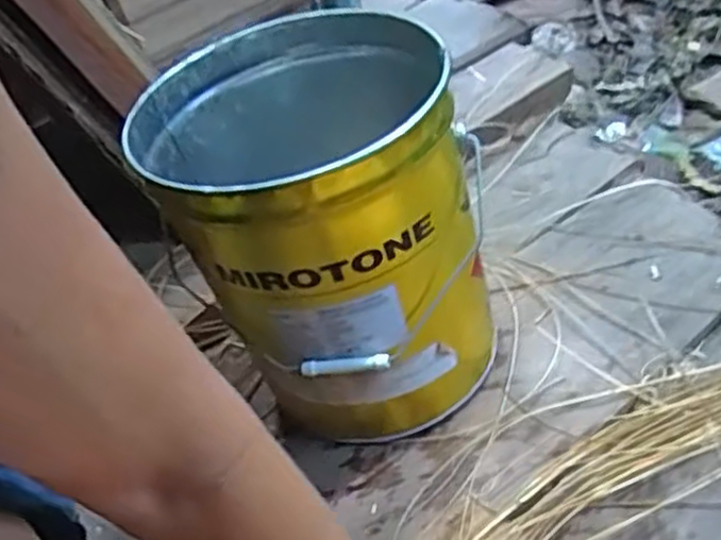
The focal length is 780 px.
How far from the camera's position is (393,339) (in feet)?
2.408

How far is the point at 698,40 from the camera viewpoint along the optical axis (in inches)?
67.01

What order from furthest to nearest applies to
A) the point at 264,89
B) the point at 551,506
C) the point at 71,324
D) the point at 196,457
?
the point at 264,89, the point at 551,506, the point at 196,457, the point at 71,324

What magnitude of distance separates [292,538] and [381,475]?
48.2 cm

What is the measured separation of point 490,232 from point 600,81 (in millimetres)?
775

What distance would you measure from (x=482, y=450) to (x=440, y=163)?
31.1cm

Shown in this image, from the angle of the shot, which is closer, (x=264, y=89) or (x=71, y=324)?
(x=71, y=324)

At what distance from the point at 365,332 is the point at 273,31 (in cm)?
32.6

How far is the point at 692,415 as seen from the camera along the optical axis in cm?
76.8

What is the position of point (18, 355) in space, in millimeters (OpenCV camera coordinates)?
(-96, 26, 238)

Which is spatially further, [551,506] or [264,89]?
[264,89]

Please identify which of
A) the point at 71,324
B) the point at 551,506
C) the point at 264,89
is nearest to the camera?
the point at 71,324

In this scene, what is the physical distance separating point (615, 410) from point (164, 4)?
42.29 inches

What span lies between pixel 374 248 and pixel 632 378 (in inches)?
13.34

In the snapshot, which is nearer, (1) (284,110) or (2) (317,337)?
(2) (317,337)

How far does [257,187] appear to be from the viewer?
0.622m

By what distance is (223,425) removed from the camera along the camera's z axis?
316 mm

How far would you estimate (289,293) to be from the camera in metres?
0.704

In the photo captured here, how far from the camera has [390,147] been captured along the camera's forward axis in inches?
25.10

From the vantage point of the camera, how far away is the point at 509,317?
923 mm

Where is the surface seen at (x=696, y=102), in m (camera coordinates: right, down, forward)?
(0.656, -0.324, 1.497)

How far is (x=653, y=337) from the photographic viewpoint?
2.800ft

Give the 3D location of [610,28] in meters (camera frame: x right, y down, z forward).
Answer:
(0.583, -0.552, 1.819)
